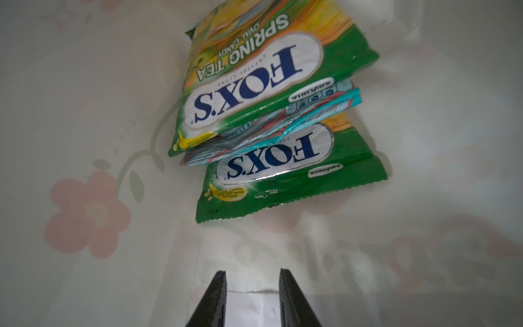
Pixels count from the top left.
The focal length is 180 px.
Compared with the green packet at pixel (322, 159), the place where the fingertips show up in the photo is lower.
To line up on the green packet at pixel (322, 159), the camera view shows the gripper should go up.
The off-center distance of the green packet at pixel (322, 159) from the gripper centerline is 0.055 m right.
